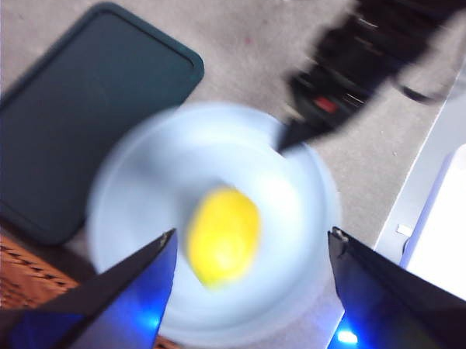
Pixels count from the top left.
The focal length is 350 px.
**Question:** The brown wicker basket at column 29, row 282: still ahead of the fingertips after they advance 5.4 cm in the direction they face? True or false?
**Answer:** true

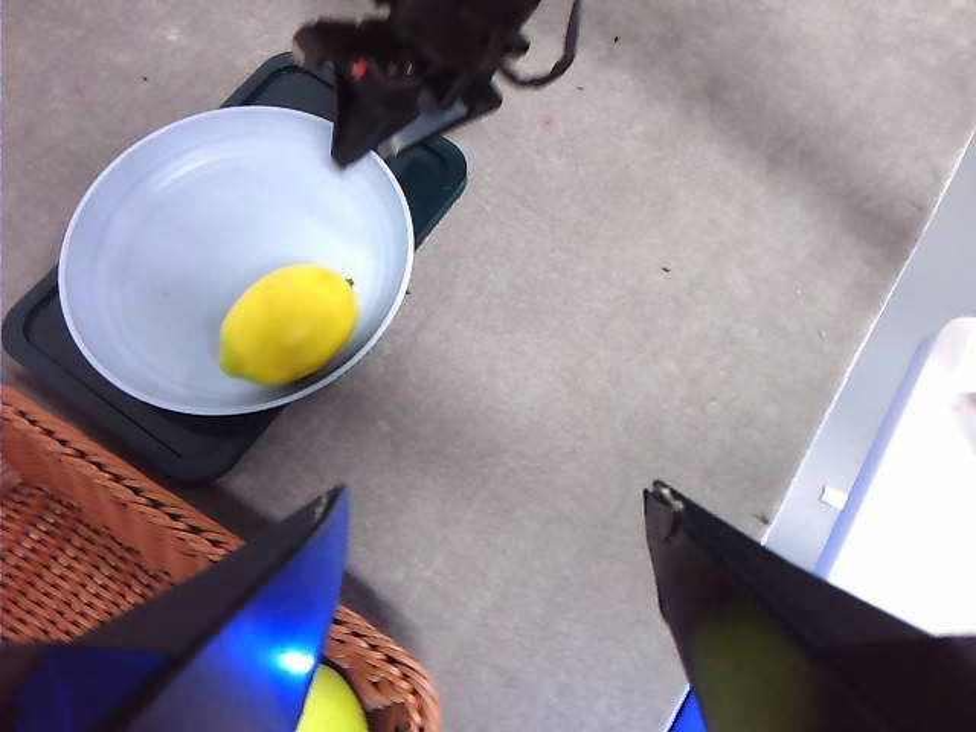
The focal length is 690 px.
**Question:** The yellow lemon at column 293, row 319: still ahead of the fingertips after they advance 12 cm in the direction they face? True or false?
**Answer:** true

